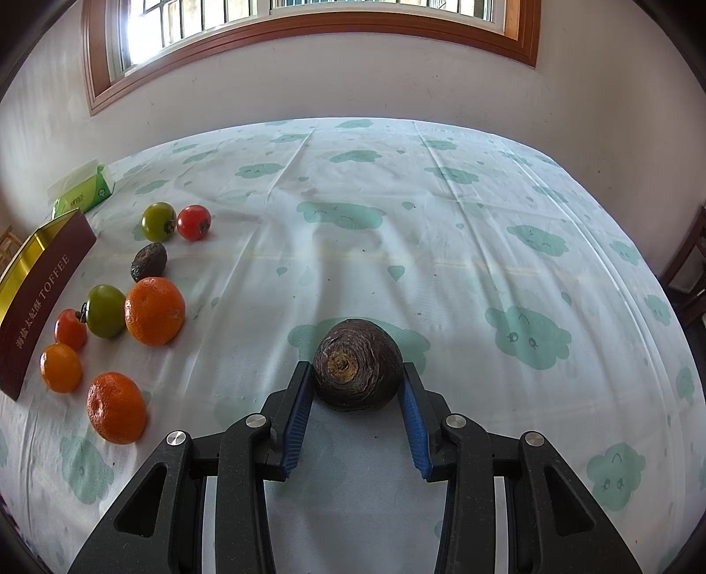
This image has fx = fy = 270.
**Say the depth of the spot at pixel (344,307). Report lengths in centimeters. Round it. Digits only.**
16

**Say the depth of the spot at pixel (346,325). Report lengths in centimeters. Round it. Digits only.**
12

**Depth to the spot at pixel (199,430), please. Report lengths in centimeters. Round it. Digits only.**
11

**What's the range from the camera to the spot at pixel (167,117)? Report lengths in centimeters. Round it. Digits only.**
58

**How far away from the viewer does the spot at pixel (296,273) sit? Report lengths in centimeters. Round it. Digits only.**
17

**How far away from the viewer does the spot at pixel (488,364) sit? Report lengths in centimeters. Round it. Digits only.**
13

